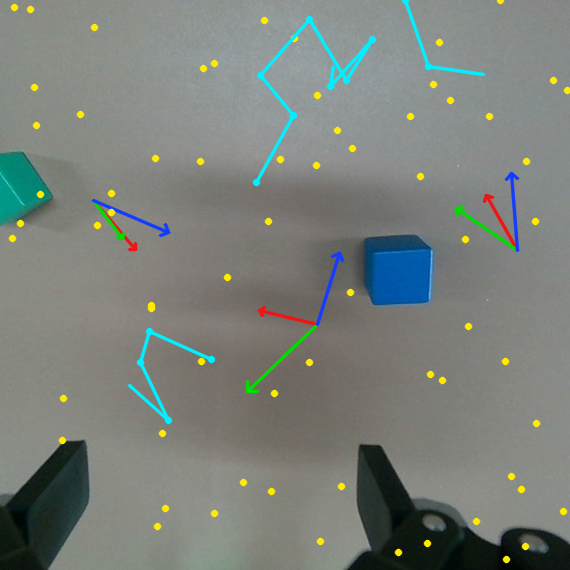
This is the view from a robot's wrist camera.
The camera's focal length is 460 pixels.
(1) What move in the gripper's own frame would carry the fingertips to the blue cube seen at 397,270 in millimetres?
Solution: 131mm right, 48mm up and 229mm forward
